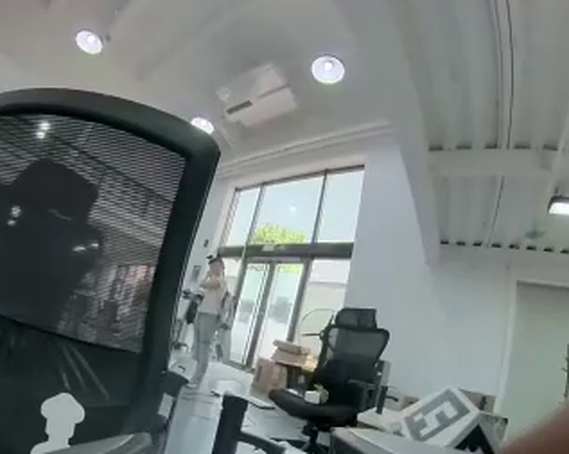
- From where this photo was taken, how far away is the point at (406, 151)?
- approx. 2.12 m
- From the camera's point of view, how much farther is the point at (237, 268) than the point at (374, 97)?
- approx. 1.09 m
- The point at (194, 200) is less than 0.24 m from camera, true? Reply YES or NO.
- NO
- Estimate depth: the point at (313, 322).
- approx. 4.38 m
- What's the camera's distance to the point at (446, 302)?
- approx. 3.36 m
